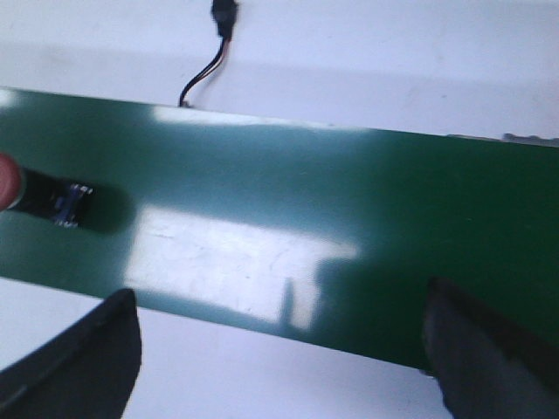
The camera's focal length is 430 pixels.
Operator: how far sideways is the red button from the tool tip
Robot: 15.1 cm left
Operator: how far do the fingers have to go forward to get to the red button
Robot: 13.4 cm
